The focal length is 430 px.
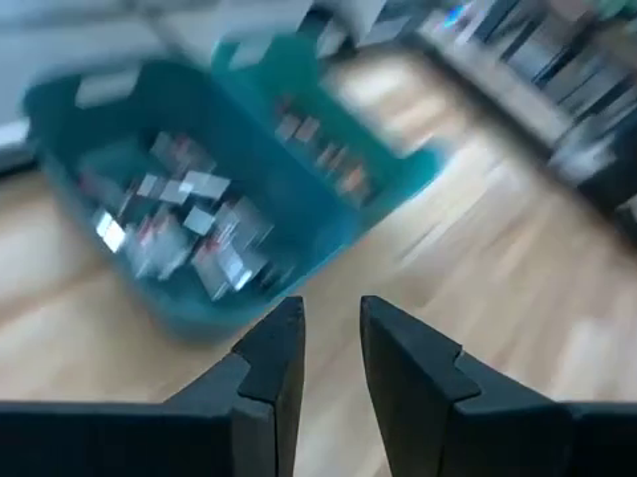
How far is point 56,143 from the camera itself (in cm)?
29.1

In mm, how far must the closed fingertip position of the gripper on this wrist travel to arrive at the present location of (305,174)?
218

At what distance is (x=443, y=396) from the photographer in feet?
0.201

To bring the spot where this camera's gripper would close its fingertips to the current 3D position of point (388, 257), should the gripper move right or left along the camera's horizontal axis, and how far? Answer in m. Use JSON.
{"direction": "right", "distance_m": 0.058}

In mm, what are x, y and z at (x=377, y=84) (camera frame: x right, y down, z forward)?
(76, -201, 565)

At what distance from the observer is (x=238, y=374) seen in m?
0.065

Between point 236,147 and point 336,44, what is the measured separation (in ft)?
0.936

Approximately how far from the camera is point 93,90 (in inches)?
11.61

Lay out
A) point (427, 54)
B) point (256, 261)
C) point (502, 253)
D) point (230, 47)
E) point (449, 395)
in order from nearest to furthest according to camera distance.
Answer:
point (449, 395)
point (256, 261)
point (230, 47)
point (502, 253)
point (427, 54)

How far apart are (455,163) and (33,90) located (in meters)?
0.442

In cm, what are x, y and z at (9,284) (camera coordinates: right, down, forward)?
(-19.1, 2.8, 25.5)

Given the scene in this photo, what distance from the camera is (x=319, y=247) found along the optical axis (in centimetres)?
32.6

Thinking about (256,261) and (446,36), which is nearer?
(256,261)

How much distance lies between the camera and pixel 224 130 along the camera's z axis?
34.5cm

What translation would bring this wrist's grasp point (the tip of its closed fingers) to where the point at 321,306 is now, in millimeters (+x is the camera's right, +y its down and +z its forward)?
(-3, 34, 230)

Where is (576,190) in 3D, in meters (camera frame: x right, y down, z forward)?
(0.363, -0.068, 0.619)

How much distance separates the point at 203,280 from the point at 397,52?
49.5cm

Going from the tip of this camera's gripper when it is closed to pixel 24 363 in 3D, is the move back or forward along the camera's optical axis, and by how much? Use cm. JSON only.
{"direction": "forward", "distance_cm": 12.6}

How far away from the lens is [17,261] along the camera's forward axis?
264 millimetres

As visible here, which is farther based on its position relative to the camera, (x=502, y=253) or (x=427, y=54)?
(x=427, y=54)

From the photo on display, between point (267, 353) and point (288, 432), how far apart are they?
1.3cm

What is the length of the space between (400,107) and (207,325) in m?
0.409

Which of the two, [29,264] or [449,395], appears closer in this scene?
[449,395]

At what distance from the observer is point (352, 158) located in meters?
0.445

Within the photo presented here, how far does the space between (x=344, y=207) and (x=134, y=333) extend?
0.163 metres

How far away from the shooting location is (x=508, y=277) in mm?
452

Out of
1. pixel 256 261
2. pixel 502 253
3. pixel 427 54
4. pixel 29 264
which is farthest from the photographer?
pixel 427 54
